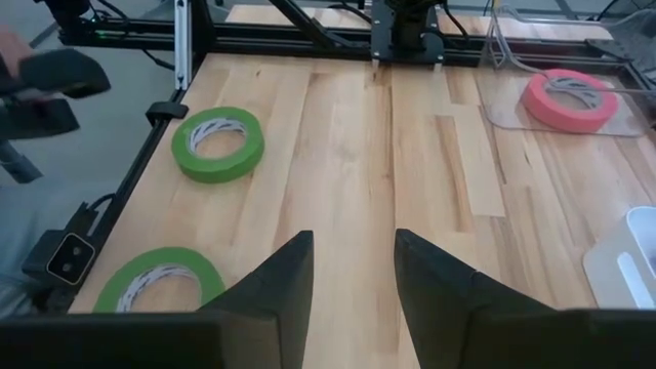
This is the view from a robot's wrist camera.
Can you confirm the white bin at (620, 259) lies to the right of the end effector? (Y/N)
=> Y
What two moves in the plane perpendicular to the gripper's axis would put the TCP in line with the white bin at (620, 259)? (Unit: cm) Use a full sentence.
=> To center the white bin at (620, 259) on the tool axis, the gripper moves 26.7 cm to the right and 11.8 cm down.
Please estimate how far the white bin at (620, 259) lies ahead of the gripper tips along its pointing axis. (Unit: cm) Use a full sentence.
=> Measured along the approach axis, the fingertips are short of the white bin at (620, 259) by 17.1 cm.
